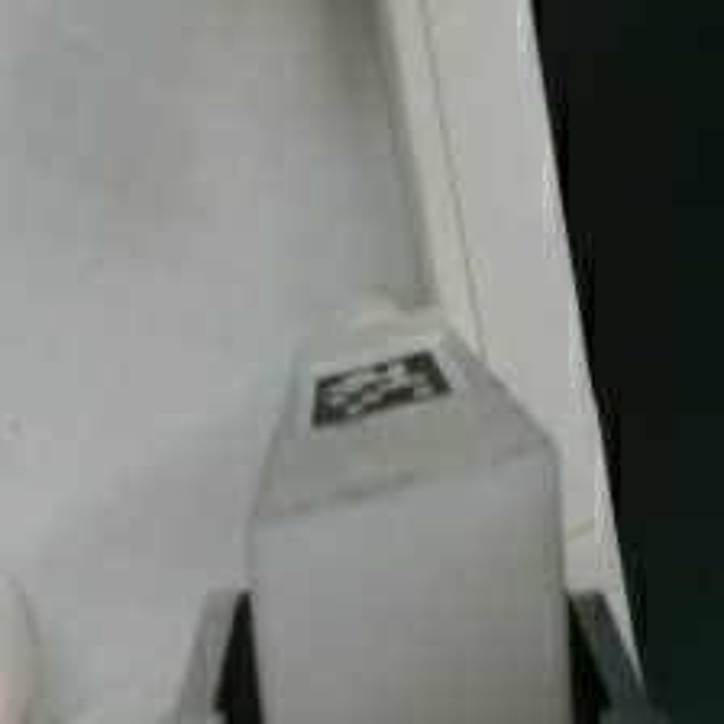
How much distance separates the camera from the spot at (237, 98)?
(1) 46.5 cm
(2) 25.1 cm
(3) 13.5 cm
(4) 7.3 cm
3
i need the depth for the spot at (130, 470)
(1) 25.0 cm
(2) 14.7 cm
2
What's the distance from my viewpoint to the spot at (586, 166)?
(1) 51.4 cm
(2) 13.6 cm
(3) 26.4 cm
2
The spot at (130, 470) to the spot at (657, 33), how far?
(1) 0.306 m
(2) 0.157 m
2
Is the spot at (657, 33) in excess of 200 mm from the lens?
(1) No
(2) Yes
1
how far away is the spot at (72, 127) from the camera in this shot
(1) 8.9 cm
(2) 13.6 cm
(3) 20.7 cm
2
